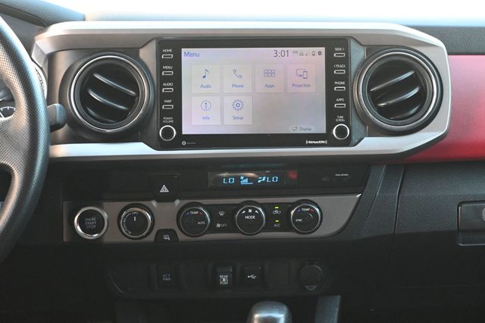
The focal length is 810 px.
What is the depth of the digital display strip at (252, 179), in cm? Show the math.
Endpoints: (208, 180), (297, 177)
Real span ≈ 10.9 cm
Span in pixels = √((297 − 208)² + (180 − 177)²) = 89 px
Distance from the camera = focal length × real span ÷ span in pixels = 810 × 10.9 ÷ 89 = 99.2 cm
